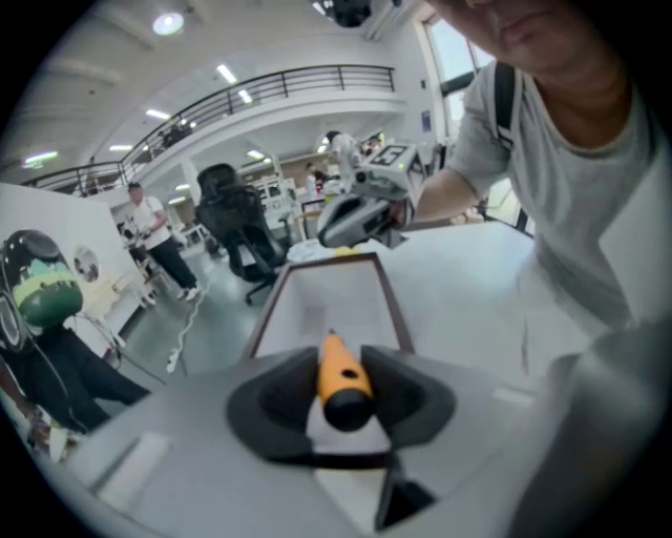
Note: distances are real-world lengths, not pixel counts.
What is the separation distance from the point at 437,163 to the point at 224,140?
4325 mm

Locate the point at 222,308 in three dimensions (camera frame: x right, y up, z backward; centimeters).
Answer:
(-128.7, -43.5, -150.3)

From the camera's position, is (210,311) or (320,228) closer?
(320,228)

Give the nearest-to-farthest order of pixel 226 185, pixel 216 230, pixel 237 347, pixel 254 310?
pixel 226 185 → pixel 216 230 → pixel 237 347 → pixel 254 310

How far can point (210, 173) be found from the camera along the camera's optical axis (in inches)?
27.79

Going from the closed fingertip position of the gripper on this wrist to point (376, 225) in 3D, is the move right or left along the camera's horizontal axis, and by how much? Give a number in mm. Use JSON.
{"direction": "right", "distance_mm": 44}

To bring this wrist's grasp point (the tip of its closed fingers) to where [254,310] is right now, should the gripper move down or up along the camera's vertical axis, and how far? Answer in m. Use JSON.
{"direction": "down", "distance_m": 0.353}

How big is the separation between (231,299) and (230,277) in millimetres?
597

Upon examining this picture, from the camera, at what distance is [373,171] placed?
209 millimetres

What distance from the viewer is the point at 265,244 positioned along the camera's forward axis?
3.676 ft

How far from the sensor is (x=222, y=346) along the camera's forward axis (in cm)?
108.3

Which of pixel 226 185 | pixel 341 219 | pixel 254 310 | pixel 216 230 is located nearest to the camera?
pixel 341 219

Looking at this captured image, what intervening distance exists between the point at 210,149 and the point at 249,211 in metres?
3.724

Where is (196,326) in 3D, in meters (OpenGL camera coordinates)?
(-1.492, -0.604, -1.291)

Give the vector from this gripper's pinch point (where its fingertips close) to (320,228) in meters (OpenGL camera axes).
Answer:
(-0.030, 0.107, -0.090)

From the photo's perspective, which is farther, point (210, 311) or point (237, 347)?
point (210, 311)

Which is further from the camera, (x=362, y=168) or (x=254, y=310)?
(x=254, y=310)

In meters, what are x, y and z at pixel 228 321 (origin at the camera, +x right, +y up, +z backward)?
(-1.074, -0.508, -1.331)

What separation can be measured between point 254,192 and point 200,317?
155.0cm

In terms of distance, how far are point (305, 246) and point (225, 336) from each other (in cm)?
108.5

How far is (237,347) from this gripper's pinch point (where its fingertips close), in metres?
1.393

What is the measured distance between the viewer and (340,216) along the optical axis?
223mm

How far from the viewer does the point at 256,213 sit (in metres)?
0.941

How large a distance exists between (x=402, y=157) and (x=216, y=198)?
3.426ft

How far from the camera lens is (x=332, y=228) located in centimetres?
19.2

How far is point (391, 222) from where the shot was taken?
0.234 metres

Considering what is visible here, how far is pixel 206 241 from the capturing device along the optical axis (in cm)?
293.4
